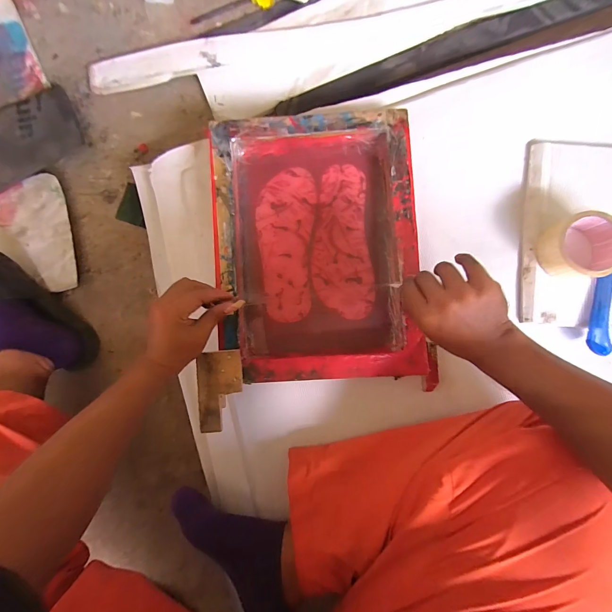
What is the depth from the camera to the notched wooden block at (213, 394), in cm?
45.5
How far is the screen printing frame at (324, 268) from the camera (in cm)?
48.1
